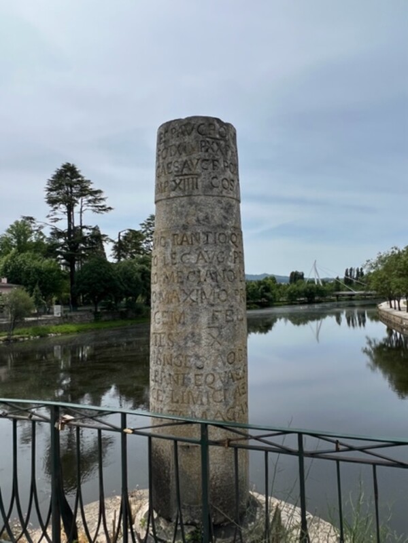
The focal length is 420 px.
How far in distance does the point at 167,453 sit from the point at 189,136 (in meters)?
2.91

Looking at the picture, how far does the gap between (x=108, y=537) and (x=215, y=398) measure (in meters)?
1.34

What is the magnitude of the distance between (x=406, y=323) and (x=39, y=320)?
27.4m

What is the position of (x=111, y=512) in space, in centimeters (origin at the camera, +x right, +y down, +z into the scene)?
(-106, 277, 486)

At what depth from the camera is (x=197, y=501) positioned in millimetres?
3723

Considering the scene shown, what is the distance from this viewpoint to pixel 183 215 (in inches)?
154

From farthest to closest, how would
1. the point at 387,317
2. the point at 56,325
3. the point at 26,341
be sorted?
the point at 387,317
the point at 56,325
the point at 26,341

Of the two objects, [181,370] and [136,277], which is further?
[136,277]

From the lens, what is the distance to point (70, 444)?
9297 millimetres

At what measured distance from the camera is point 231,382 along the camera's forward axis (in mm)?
3854

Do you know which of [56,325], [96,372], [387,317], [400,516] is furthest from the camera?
[387,317]

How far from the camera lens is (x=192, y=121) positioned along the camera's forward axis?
3.97 m

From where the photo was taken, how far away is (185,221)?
3.90 metres

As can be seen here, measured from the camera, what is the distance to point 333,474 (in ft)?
25.4

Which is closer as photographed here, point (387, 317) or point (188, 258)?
point (188, 258)

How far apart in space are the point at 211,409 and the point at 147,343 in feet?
75.3

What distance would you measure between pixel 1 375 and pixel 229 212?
54.2 feet

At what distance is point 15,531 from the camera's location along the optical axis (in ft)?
17.0

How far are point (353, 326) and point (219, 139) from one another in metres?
35.9

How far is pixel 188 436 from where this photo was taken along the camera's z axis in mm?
3789

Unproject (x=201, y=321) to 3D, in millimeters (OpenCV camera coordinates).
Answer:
(-21, 447, 3795)

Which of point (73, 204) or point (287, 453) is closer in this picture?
point (287, 453)

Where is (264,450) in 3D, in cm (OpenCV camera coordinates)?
(41, 122, 290)
